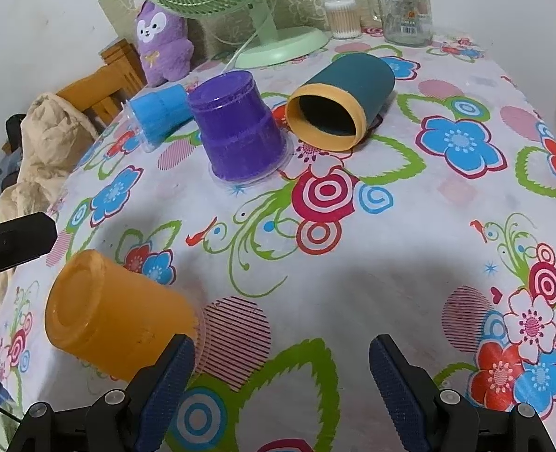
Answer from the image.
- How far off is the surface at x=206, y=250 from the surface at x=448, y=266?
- 16.4 cm
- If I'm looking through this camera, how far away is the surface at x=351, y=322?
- 14.5 cm
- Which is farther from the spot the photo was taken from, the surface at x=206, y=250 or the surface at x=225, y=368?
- the surface at x=206, y=250
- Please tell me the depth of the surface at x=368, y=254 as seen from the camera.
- 16.7 cm
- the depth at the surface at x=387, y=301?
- 14.6 cm
